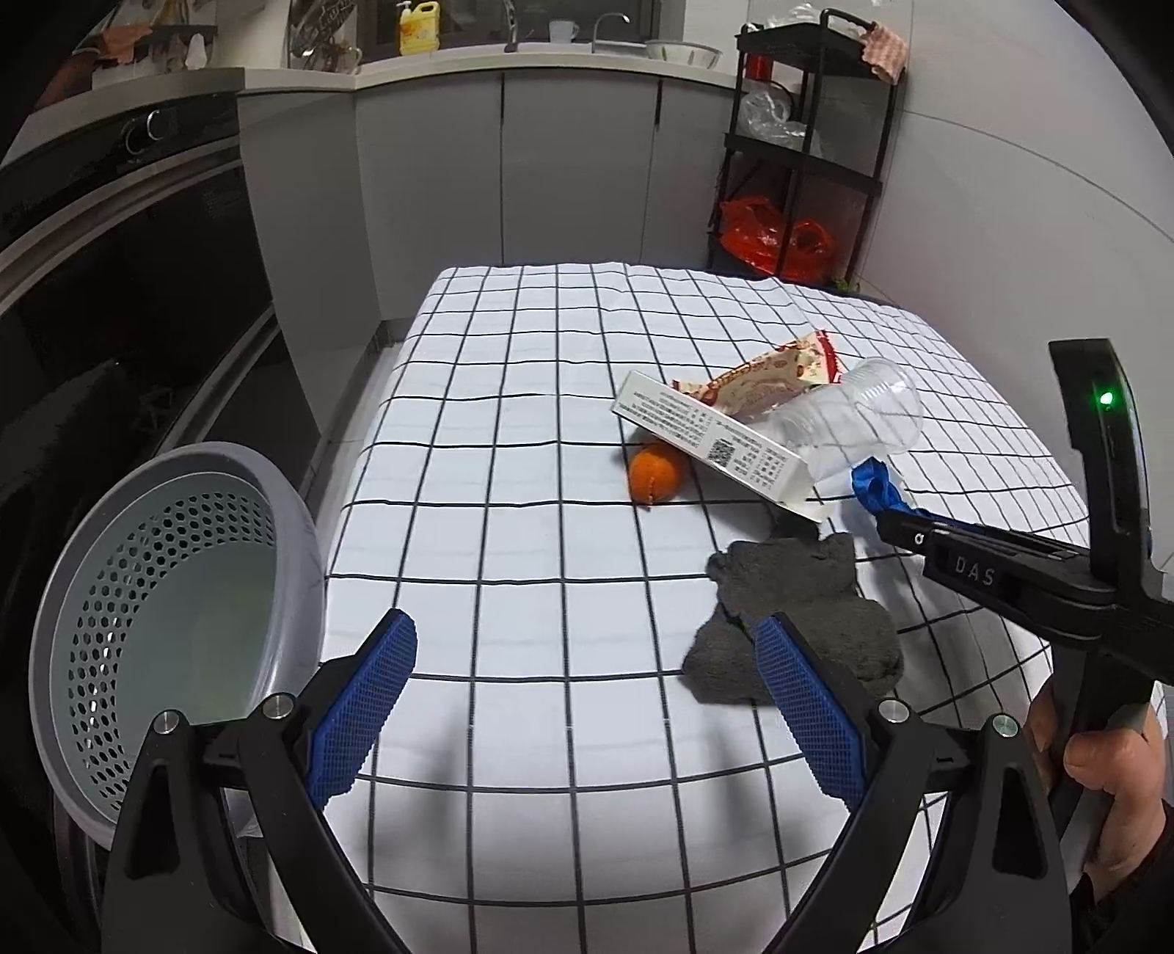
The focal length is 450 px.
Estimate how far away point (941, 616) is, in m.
0.191
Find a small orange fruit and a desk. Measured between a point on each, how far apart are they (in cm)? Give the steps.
Small orange fruit: pixel (654, 475), depth ≈ 22.9 cm
Desk: pixel (513, 588), depth ≈ 20.2 cm
Difference across the image ≈ 8.6 cm
Depth difference = 22.9 − 20.2 = 2.7 cm
Total distance = √(difference across the image² + depth difference²) = √(8.6² + 2.7²) = 9.0 cm
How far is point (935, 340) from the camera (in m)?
0.470
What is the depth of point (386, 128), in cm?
70.6
